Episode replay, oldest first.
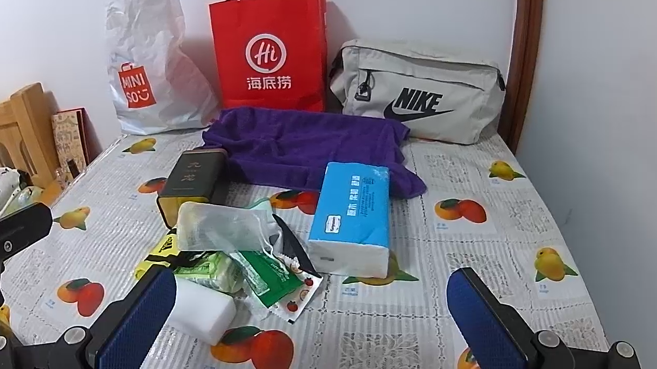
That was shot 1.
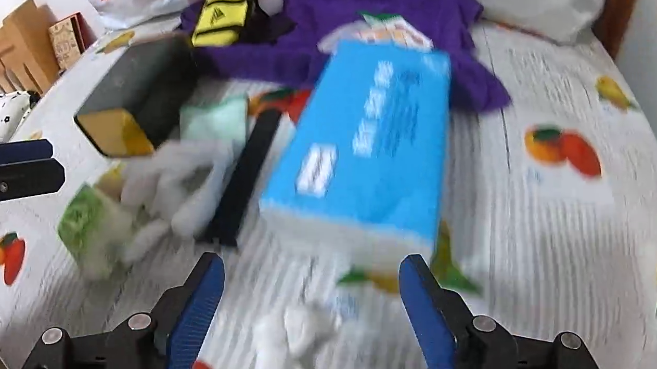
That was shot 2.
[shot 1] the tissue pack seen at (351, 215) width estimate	8.7 cm.
